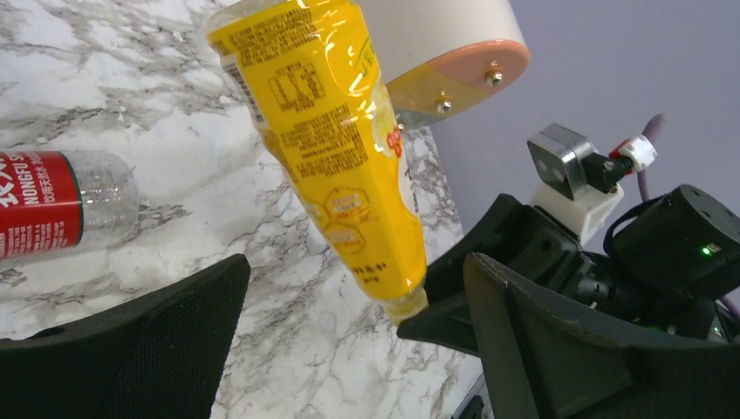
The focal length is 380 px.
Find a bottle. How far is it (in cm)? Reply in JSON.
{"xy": [68, 191], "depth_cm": 22.2}
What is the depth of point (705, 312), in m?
0.270
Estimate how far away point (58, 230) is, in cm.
22.1
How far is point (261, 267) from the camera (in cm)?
38.6
